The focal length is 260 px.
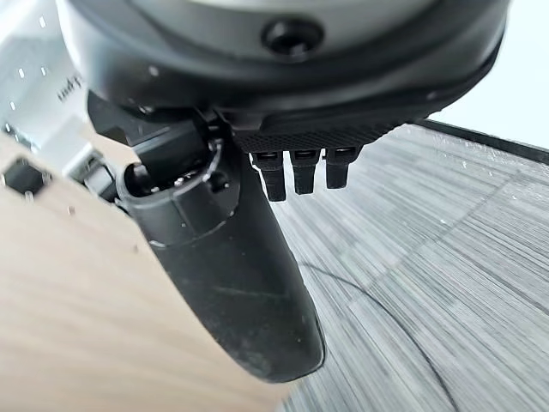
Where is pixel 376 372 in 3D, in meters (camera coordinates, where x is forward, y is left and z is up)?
(0.628, -0.249, -0.381)

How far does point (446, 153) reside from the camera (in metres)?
0.880

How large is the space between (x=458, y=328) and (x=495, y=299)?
0.332 feet

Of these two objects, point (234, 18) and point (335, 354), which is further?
point (335, 354)

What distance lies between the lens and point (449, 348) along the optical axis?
1.874ft

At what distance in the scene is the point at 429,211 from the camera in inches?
31.49

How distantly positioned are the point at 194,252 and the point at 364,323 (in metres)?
0.760

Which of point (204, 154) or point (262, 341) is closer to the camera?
point (204, 154)

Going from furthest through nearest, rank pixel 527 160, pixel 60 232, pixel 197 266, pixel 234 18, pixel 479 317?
1. pixel 527 160
2. pixel 479 317
3. pixel 60 232
4. pixel 197 266
5. pixel 234 18

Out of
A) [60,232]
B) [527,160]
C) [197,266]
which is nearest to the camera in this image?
[197,266]

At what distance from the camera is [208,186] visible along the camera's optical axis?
2.44 inches

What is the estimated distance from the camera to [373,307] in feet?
2.385

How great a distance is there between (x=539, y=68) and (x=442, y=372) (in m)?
0.809

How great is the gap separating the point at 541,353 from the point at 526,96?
2.220 feet

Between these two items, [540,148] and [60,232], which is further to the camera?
[540,148]

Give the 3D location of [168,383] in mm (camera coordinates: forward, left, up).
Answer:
(441, 177, -285)

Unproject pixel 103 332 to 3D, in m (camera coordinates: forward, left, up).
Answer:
(0.368, 0.240, -0.166)

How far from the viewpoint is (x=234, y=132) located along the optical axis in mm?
66

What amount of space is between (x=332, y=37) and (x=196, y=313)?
0.261 feet

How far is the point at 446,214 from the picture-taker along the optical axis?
0.764 m

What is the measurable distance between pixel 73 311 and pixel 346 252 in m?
0.749

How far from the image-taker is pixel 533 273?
0.558 metres

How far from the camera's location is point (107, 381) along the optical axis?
390 mm
